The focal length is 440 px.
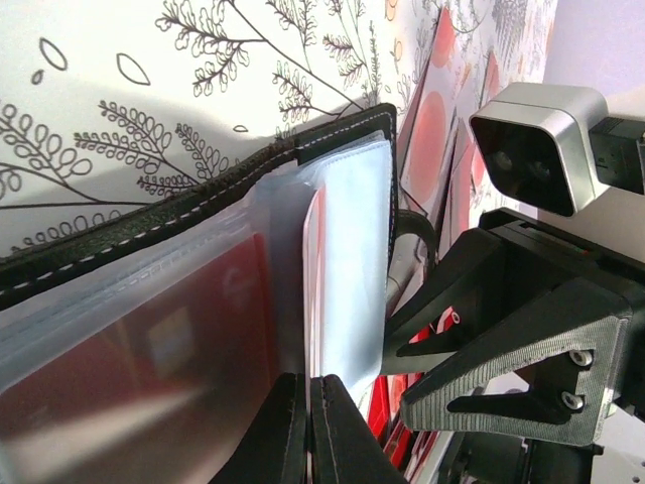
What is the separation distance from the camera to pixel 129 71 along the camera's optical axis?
69 mm

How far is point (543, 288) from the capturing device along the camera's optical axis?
0.18 m

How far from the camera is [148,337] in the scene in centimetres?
7.6

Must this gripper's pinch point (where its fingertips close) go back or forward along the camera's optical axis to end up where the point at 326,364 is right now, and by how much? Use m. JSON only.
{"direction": "forward", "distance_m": 0.043}

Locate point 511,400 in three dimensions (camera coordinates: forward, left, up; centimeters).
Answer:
(17.4, -7.4, -6.2)

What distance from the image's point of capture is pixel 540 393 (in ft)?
0.58

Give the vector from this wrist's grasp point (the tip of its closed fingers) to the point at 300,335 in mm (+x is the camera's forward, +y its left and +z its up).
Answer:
(17, 3, 10)

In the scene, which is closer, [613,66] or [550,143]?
[550,143]

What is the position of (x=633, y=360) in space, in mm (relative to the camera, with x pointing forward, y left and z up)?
(161, -112, -43)

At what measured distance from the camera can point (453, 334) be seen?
211 millimetres

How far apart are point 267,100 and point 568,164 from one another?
0.345 ft

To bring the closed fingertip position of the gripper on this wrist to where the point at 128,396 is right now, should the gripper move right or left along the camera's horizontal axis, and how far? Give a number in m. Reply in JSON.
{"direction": "left", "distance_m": 0.031}

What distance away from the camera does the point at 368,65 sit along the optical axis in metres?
0.14

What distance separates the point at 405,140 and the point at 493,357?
9.3cm

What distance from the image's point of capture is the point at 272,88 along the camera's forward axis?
103 mm

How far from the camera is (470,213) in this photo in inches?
13.52

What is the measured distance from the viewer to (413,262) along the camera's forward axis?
0.23 metres

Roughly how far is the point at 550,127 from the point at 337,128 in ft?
0.23

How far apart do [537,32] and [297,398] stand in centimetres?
54.8

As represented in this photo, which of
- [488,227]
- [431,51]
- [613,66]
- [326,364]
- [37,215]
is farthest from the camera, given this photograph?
[613,66]

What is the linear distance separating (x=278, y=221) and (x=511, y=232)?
13.2cm

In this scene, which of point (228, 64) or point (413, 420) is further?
point (413, 420)

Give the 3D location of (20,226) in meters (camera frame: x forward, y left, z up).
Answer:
(0.059, 0.043, 0.002)

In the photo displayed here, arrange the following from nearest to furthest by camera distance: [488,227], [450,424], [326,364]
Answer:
[326,364] → [450,424] → [488,227]

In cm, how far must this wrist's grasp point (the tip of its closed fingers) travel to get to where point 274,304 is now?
2.5

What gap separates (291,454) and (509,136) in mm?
139

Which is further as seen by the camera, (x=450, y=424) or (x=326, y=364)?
(x=450, y=424)
